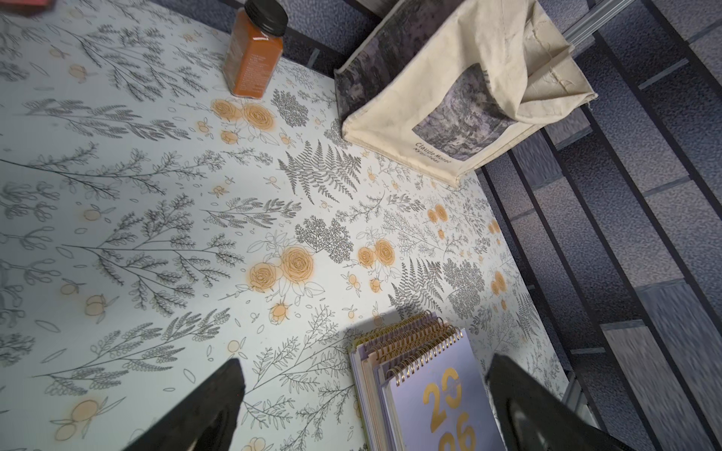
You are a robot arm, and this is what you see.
Checking: how far is the calendars near (426, 394) from the spice jar near (252, 58)? Report lengths in cm. A rough figure will do. Just the number.
39
is the spice jar near (252, 58) closer than 59 cm to the camera
Return a boolean.
true
Identify the one closer to the camera: the calendars near (426, 394) or the surface at (468, 259).
calendars near (426, 394)
How far off is the surface at (530, 182) from whoever took this picture? Report lengths in cm. A rough figure will do. Just the number.
72
How far from the camera would you say the surface at (653, 294) is? Report lengths in cm. A rough figure will do. Just the number.
55
